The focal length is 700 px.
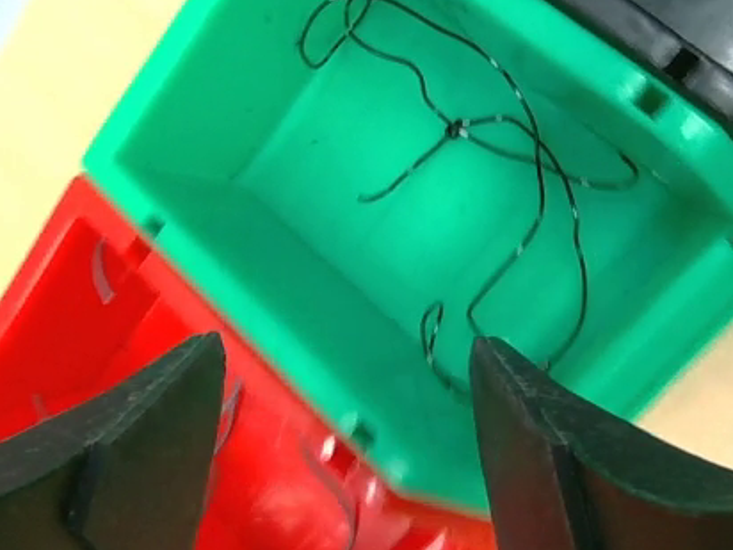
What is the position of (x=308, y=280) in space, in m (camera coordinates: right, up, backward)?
(-0.020, -0.002, -0.237)

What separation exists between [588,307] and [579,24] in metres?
0.105

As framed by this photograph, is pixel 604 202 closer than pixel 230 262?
No

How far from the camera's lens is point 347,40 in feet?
0.861

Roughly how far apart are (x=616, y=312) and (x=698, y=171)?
0.075 m

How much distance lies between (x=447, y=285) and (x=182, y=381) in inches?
5.93

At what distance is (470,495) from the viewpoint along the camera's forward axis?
200 mm

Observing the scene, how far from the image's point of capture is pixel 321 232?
27.2 centimetres

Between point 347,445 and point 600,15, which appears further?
point 347,445

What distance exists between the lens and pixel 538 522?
9.1cm

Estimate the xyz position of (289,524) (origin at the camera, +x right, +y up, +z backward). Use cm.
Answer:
(-3.2, -10.1, -28.4)

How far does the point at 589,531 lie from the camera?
0.070 m

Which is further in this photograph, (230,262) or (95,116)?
(95,116)

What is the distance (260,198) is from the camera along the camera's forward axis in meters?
0.280

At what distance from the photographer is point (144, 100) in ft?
0.685

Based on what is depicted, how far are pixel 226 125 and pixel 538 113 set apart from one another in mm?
110

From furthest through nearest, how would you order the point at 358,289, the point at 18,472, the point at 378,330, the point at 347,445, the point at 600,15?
the point at 358,289 > the point at 378,330 > the point at 347,445 > the point at 600,15 > the point at 18,472

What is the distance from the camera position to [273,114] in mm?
267

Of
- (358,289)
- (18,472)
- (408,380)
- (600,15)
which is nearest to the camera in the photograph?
(18,472)

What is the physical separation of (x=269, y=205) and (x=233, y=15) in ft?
0.283

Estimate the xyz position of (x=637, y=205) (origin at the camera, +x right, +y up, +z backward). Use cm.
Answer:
(9.1, 2.3, -23.3)

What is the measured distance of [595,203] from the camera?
237 millimetres

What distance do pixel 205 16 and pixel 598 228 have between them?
144 millimetres
